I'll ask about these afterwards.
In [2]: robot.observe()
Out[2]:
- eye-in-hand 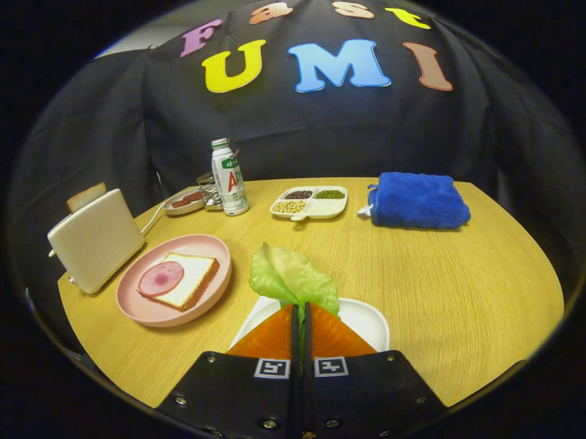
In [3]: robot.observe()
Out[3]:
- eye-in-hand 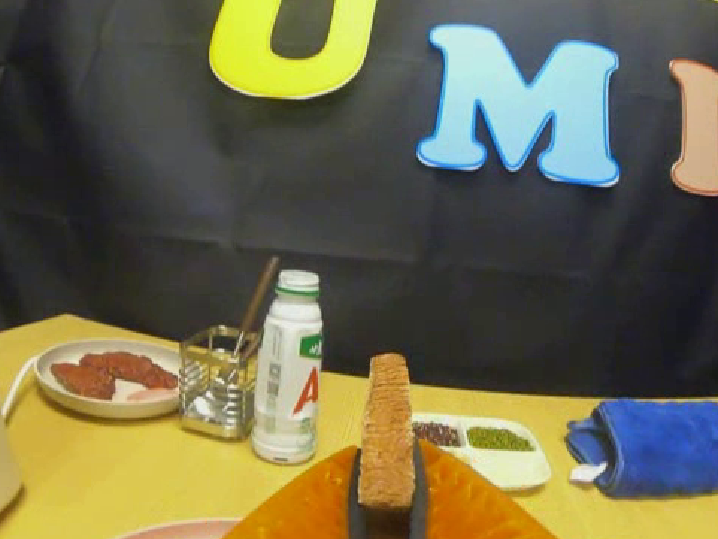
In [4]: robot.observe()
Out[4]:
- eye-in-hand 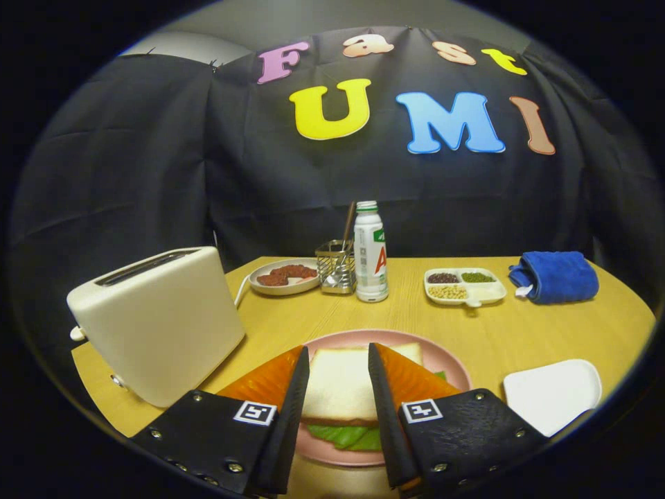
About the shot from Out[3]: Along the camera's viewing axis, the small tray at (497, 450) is 0.457m out.
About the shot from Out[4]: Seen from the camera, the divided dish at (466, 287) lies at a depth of 0.372m.
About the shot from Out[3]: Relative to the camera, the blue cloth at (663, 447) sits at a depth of 0.380m.
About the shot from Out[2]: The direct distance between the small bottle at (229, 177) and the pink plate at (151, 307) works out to 0.332m.
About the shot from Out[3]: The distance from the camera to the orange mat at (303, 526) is 0.093m.
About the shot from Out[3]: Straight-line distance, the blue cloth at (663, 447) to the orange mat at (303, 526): 0.441m.
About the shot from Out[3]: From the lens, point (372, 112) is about 0.750m away.
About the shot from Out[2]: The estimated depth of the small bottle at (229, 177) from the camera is 0.417m.
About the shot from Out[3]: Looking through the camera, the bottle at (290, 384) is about 0.406m away.
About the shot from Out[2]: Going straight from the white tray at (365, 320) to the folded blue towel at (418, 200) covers 0.254m.
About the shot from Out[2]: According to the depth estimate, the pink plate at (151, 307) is 0.199m from the camera.
